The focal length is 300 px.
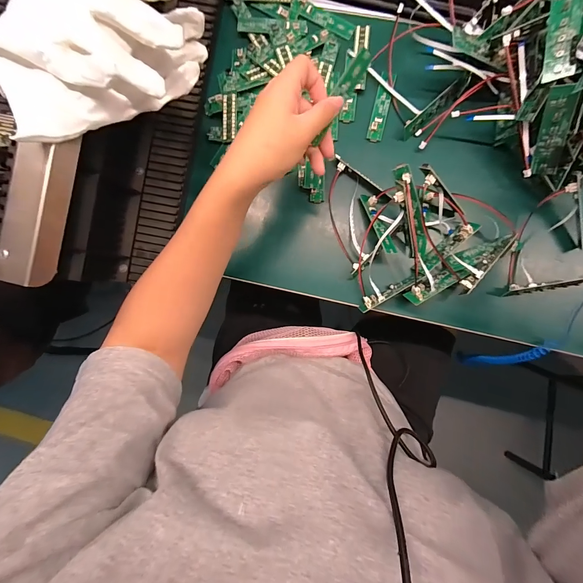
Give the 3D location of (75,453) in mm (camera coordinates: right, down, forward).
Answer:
(-148, 111, 205)

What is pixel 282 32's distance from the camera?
0.353m

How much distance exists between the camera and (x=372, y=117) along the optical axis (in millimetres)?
360

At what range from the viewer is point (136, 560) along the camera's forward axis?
0.161 meters

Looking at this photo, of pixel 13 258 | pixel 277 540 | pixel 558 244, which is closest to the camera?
pixel 277 540

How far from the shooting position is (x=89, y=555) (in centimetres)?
15.4

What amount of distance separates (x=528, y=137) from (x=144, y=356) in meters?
0.441

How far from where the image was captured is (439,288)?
0.334 meters

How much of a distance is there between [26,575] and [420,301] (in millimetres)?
355

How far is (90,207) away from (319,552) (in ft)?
1.147

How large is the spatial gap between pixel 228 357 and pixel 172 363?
0.421 feet

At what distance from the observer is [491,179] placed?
35.4cm

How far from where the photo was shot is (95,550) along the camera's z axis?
0.156 m

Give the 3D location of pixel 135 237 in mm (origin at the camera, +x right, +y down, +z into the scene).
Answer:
(-187, -65, 357)

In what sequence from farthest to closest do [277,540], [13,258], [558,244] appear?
[558,244] → [13,258] → [277,540]

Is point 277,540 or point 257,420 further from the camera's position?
point 257,420

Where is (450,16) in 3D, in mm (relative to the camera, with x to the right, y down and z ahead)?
(178, -308, 336)

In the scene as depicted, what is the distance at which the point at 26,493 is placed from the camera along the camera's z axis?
184 millimetres

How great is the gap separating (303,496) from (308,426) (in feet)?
0.164

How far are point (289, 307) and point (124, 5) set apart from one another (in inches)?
17.10

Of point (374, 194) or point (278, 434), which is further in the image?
point (374, 194)

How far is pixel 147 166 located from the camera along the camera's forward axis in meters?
0.358
